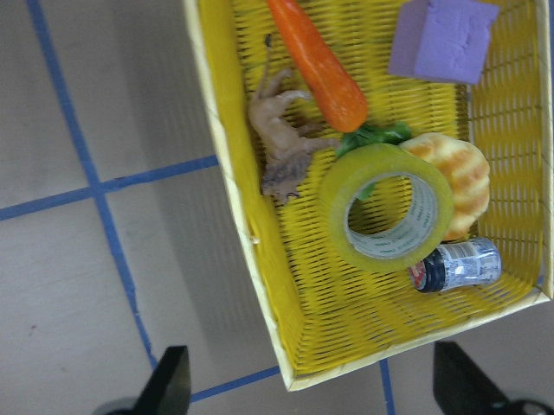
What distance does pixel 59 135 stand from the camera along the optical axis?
34.2cm

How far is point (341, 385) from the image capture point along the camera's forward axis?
463 millimetres

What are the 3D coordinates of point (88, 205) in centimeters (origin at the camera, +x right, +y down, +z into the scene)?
(-17.0, -0.2, 36.0)

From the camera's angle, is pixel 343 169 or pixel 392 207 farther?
pixel 392 207

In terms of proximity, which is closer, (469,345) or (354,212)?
(354,212)

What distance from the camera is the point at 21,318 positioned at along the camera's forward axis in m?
0.372

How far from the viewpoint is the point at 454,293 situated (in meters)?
0.421

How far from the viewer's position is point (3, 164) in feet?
1.112

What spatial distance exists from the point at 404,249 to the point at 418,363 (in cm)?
18.9

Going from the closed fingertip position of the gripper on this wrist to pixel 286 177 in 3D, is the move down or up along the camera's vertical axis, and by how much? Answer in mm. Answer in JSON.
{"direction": "up", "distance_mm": 83}

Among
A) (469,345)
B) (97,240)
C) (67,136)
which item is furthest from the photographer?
(469,345)

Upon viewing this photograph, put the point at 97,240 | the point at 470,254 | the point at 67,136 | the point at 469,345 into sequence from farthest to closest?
the point at 469,345
the point at 470,254
the point at 97,240
the point at 67,136

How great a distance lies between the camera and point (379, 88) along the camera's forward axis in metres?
0.382

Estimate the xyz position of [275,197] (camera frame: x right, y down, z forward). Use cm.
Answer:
(-0.3, -0.9, 35.8)

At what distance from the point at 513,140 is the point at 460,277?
14.1 cm

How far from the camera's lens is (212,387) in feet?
1.409

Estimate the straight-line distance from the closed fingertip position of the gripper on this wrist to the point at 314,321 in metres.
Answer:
0.258

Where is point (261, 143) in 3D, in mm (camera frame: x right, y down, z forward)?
(-16, -58, 369)

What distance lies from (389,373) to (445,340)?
0.077 metres

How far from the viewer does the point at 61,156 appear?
1.137 ft

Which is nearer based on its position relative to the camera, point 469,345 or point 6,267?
point 6,267

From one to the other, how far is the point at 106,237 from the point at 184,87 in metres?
0.154

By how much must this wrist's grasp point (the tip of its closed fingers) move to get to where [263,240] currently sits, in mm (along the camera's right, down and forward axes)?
(-25, -29, 187)

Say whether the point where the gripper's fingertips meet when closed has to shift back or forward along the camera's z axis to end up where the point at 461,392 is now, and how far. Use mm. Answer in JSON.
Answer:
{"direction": "back", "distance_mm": 38}

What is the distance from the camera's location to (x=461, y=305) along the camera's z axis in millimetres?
405

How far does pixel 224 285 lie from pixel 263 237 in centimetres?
8.7

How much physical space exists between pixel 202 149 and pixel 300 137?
0.300ft
